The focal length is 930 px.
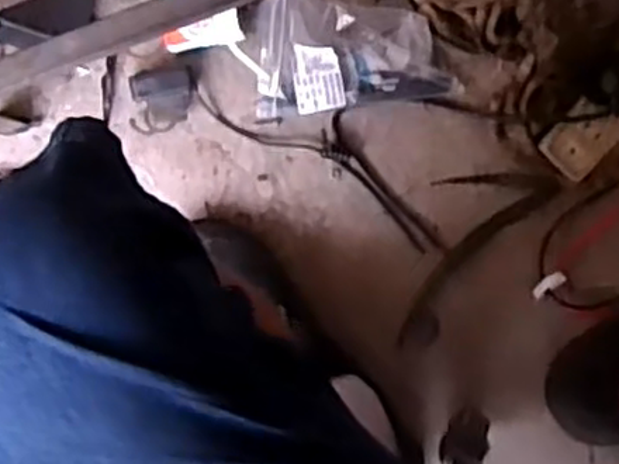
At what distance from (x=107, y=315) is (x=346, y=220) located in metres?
0.468

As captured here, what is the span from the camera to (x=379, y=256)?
81.1 centimetres

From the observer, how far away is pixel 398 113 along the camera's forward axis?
0.807 m

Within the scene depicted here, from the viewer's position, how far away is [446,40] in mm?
808

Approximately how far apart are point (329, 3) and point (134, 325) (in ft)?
1.591

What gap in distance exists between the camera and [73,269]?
0.348m

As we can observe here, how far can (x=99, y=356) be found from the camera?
0.353 meters

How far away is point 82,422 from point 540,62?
0.554m

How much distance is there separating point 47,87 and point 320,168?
246mm

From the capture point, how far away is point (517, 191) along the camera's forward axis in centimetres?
81.5

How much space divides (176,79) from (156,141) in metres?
0.057

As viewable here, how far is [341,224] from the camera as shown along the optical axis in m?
0.810

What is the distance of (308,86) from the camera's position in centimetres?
78.2

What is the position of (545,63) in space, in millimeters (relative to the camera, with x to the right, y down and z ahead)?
(194, -140, 789)

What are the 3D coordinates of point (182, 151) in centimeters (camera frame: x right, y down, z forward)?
(-11.0, -7.0, 79.3)

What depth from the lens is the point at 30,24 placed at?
0.756m

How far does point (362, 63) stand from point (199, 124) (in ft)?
0.489

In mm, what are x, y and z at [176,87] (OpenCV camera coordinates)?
(-112, -122, 773)
